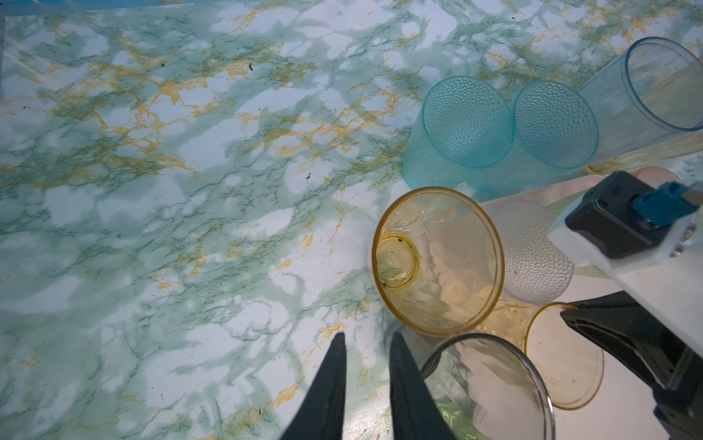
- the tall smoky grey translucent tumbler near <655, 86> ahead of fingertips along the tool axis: 19.0 centimeters.
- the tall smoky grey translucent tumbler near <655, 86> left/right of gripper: Right.
